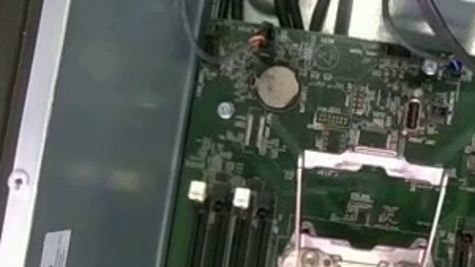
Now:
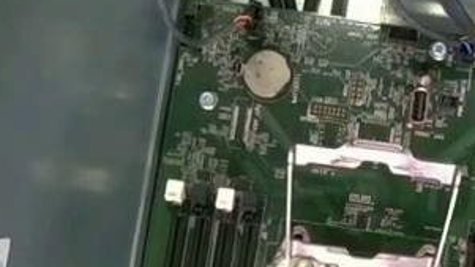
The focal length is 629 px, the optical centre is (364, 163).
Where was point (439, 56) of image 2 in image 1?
[431, 70]
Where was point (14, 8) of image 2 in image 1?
[82, 44]
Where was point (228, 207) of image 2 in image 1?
[244, 205]
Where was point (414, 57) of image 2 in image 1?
[408, 72]
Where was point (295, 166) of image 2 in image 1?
[304, 169]
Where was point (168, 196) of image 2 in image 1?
[191, 195]
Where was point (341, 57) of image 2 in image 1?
[343, 72]
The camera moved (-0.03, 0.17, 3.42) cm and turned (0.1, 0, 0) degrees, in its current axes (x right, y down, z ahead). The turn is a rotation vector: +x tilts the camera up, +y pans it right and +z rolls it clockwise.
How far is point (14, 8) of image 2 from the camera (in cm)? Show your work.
In image 1: (82, 44)
Lens distortion: small
Corrected for the turn = (82, 44) rotated by (-0.1, 0, 0) degrees = (82, 45)
Parallax in x = 82 - 14 = 68 px
Pixels from centre = 82 - 364 = -282 px
Depth = (focal length · move right - pixels from centre · move ahead) / parallax = (629 · (-0.03) - (-282) · 3.42) / 68 = (-18.87 - (-964.44)) / 68 = 945.57 / 68 = 13.9 cm
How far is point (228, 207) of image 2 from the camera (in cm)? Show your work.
In image 1: (244, 205)
Lens distortion: small
Corrected for the turn = (244, 205) rotated by (-0.1, 0, 0) degrees = (244, 206)
Parallax in x = 244 - 228 = 16 px
Pixels from centre = 244 - 364 = -120 px
Depth = (focal length · move right - pixels from centre · move ahead) / parallax = (629 · (-0.03) - (-120) · 3.42) / 16 = (-18.87 - (-410.4)) / 16 = 391.53 / 16 = 24.5 cm
